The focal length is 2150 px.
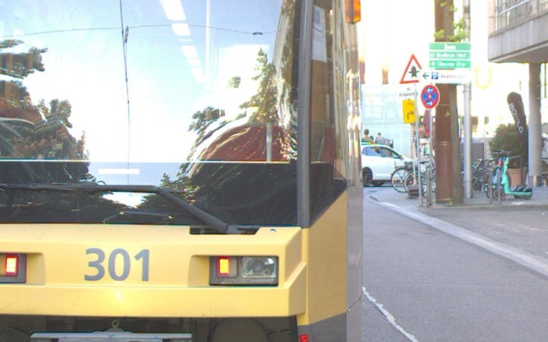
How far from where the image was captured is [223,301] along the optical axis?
9939 millimetres

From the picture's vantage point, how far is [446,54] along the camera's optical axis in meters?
49.6

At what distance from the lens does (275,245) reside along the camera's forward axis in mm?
10144

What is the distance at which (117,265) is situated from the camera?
9939mm

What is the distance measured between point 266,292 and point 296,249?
0.25m

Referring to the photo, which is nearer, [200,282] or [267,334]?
[200,282]

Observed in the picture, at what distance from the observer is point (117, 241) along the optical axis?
1003cm

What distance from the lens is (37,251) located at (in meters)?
9.98

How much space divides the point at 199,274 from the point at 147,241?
294mm

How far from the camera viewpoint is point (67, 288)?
9934 millimetres

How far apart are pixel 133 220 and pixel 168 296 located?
42 centimetres

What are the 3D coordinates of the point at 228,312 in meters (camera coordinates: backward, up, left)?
(-9.93, -0.65, 0.21)

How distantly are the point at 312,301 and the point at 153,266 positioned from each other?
0.77 m

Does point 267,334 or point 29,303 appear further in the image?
point 267,334

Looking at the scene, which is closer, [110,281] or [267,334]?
[110,281]

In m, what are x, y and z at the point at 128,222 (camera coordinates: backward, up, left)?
(-10.13, -0.24, 0.69)

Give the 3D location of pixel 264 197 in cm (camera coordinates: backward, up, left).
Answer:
(-1026, -12, 4)

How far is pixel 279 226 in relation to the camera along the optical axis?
33.5 ft

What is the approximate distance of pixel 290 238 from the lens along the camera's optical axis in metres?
10.2

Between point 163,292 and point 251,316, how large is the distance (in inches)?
16.7

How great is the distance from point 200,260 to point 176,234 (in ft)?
0.87
